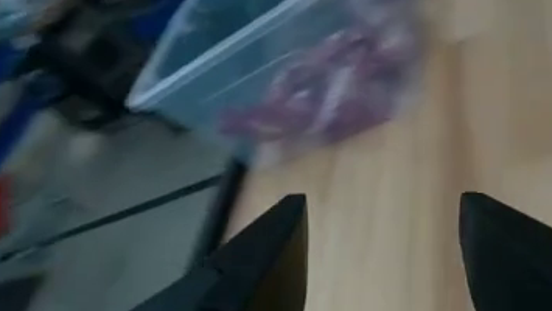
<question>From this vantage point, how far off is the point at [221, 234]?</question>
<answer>0.52 m</answer>
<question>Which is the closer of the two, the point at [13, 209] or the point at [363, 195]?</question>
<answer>The point at [363, 195]</answer>
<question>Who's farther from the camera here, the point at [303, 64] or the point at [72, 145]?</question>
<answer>The point at [72, 145]</answer>
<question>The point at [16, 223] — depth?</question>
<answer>3.91 m</answer>
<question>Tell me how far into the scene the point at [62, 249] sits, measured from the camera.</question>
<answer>3.50 m</answer>
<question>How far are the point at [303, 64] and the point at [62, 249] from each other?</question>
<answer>3.47 m</answer>
